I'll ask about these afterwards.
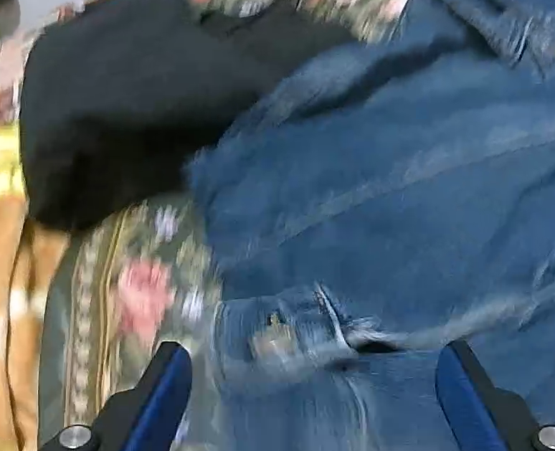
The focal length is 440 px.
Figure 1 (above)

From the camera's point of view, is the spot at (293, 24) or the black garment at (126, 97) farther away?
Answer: The spot at (293, 24) is more distant.
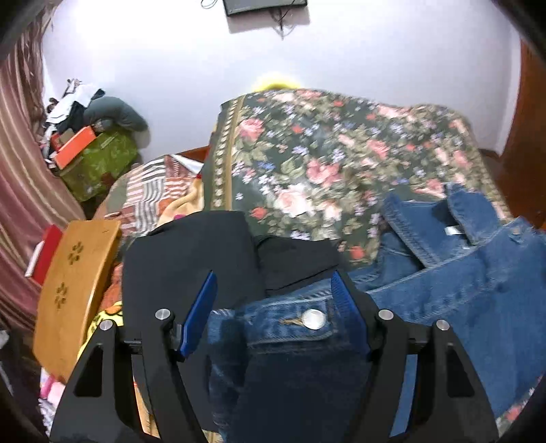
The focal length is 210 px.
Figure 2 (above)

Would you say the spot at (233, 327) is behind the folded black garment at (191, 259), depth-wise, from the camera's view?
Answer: no
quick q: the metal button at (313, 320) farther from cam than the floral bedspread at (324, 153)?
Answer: no
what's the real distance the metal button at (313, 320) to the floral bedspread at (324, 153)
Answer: Best guess: 0.286 m.
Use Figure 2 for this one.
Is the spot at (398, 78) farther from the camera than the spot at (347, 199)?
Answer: yes
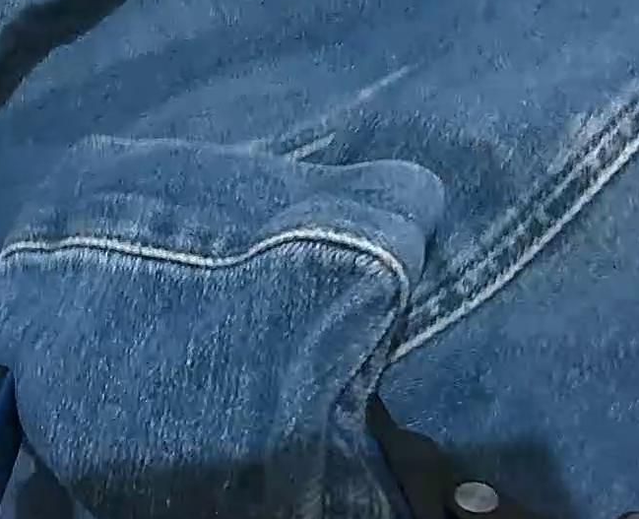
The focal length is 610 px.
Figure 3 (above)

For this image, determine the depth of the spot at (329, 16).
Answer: About 0.187 m from the camera.
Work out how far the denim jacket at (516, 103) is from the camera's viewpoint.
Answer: Close to 0.146 m.
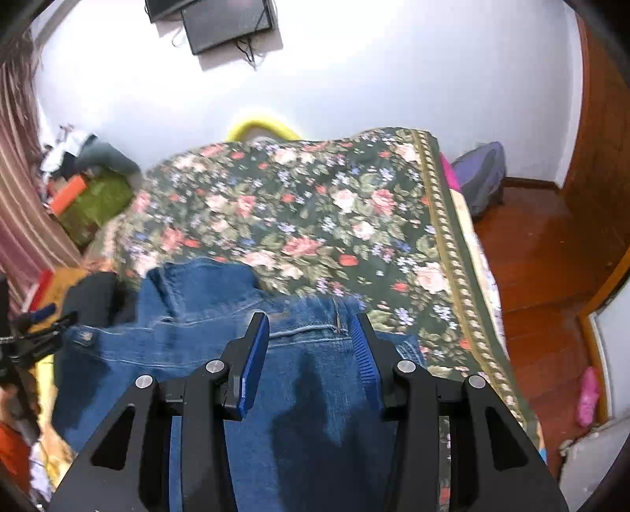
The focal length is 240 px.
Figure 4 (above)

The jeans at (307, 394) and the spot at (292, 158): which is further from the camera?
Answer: That would be the spot at (292, 158).
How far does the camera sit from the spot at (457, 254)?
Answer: The spot at (457, 254) sits about 0.350 m away.
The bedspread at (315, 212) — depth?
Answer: Roughly 0.423 m from the viewpoint.
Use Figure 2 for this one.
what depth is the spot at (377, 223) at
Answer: The depth is 0.231 m.
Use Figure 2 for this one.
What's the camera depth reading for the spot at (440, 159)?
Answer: The depth is 0.353 m.
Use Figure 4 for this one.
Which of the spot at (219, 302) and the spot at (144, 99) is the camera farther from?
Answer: The spot at (144, 99) is the farther one.
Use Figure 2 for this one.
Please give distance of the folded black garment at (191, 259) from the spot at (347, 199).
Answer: The distance is about 0.222 m.
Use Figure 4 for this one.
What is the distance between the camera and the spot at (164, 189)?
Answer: Somewhere near 0.460 m.
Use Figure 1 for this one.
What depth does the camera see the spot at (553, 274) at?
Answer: Depth: 0.146 m.
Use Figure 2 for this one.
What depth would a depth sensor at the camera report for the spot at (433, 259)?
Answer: Somewhere near 0.147 m.
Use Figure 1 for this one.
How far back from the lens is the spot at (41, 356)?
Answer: Roughly 0.267 m.
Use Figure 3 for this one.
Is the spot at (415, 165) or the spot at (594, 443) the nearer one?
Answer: The spot at (594, 443), by the look of it.
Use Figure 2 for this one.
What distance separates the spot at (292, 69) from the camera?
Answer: Somewhere near 0.911 m.
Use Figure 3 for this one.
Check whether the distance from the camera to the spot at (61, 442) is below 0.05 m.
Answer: no
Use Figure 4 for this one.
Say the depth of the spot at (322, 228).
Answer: Close to 0.409 m.
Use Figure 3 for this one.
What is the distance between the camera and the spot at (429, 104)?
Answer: 0.153 m, roughly.
